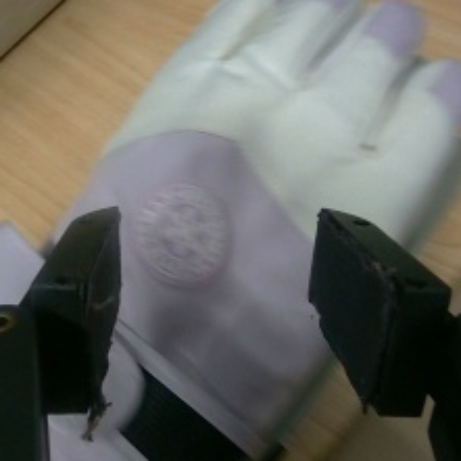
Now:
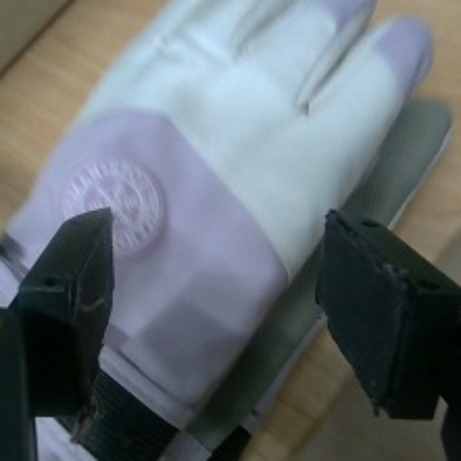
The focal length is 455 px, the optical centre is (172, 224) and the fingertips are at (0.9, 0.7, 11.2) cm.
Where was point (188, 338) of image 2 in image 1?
[253, 365]
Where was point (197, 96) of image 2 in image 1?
[261, 123]
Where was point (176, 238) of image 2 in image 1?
[239, 266]
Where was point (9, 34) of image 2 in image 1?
[18, 13]
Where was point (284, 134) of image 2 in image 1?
[350, 172]
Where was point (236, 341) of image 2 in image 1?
[297, 366]
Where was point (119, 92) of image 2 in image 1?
[179, 108]
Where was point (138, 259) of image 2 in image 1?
[208, 286]
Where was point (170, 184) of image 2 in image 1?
[235, 214]
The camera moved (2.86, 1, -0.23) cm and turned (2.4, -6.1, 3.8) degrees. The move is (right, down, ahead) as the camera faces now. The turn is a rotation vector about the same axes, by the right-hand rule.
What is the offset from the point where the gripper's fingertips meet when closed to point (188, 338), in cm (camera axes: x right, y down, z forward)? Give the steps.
Same point in image 1: (253, 365)
Lens distortion: small
With the camera's turn undone = (253, 365) rotated by (-2.4, 6.1, -3.8) degrees = (316, 383)
Shift in x = 316 - 188 = 128 px
Pixels from centre = 316 - 172 = 144 px
Depth = (focal length * move right - pixels from centre * move ahead) / shift = (455 * 2.86 - 144 * (-0.23)) / 128 = (1301.3 - (-33.12)) / 128 = 1334.42 / 128 = 10.4 cm
Right of the camera = (x - centre x) * depth / focal length = (188 - 172) * 10.4 / 455 = 0.4 cm
Down from the camera = (y - centre y) * depth / focal length = (338 - 224) * 10.4 / 455 = 2.6 cm
Offset = (right, down, depth) - fingertips = (0.4, 2.6, 10.4) - (0.9, 0.7, 11.2) = (-0.5, 1.9, -0.8) cm
Is that point where the fingertips would close? maybe
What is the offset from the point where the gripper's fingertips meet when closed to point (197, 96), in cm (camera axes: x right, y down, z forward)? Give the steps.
Same point in image 1: (261, 123)
Lens distortion: small
With the camera's turn undone = (261, 123) rotated by (-2.4, 6.1, -3.8) degrees = (305, 133)
Shift in x = 305 - 197 = 108 px
Pixels from centre = 305 - 172 = 133 px
Depth = (focal length * move right - pixels from centre * move ahead) / shift = (455 * 2.86 - 133 * (-0.23)) / 108 = (1301.3 - (-30.59)) / 108 = 1331.89 / 108 = 12.3 cm
Right of the camera = (x - centre x) * depth / focal length = (197 - 172) * 12.3 / 455 = 0.7 cm
Down from the camera = (y - centre y) * depth / focal length = (96 - 224) * 12.3 / 455 = -3.5 cm
Offset = (right, down, depth) - fingertips = (0.7, -3.5, 12.3) - (0.9, 0.7, 11.2) = (-0.2, -4.2, 1.1) cm
Is that point where the fingertips would close? no
